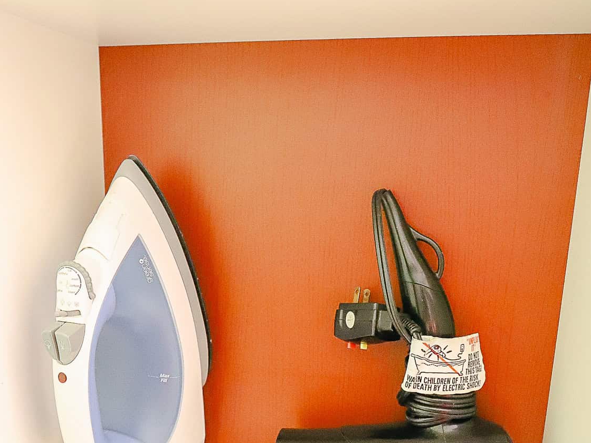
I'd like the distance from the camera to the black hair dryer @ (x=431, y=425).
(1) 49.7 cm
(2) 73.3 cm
(1) 49.7 cm
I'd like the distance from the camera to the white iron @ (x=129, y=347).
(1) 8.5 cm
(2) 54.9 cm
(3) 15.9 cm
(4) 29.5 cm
(2) 54.9 cm
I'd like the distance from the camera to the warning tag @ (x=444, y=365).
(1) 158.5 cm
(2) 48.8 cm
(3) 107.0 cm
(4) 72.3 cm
(2) 48.8 cm
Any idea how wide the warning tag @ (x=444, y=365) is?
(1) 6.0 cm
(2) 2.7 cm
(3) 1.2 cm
(1) 6.0 cm
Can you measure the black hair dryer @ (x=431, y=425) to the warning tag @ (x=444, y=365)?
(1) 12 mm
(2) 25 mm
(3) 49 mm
(3) 49 mm
